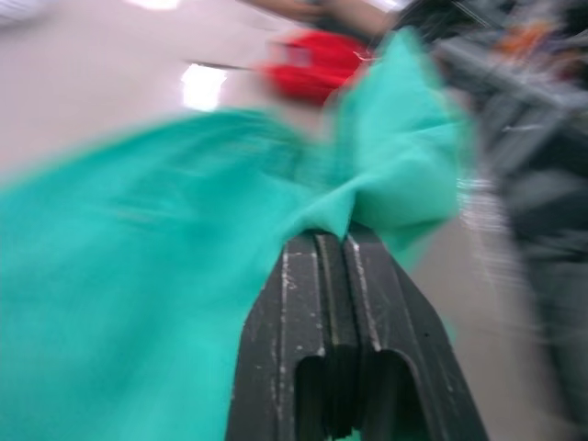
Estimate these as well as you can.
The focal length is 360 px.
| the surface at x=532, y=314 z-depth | 32.6 cm |
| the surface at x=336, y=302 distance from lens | 6.4 cm |
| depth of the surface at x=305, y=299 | 6.4 cm |
